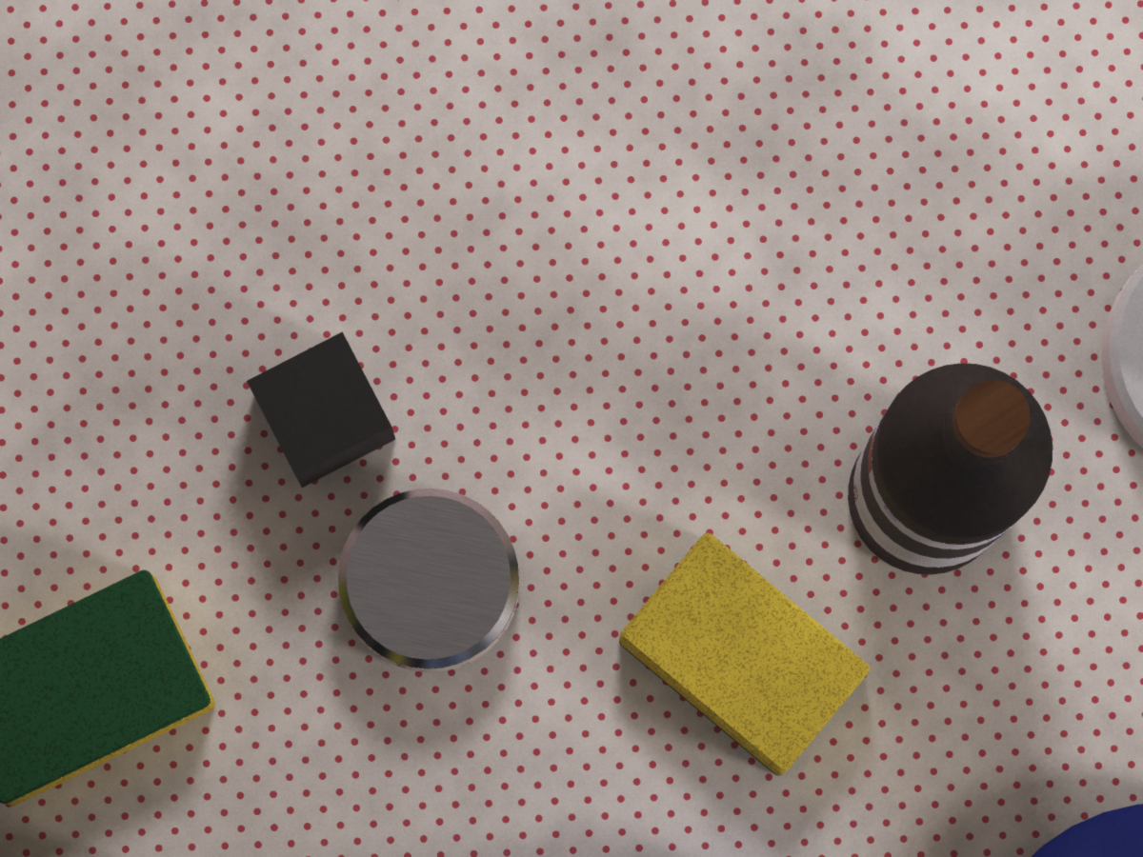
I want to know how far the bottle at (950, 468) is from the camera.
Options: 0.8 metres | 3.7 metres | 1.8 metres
1.8 metres
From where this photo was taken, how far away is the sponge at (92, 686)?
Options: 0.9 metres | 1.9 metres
1.9 metres
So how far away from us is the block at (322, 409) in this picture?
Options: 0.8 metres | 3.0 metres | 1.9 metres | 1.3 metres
1.9 metres
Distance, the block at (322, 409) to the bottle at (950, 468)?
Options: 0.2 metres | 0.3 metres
0.3 metres
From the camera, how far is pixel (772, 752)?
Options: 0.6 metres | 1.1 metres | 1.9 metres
1.9 metres
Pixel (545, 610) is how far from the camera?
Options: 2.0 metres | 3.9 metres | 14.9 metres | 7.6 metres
2.0 metres
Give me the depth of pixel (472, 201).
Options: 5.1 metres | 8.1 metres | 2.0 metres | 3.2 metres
2.0 metres
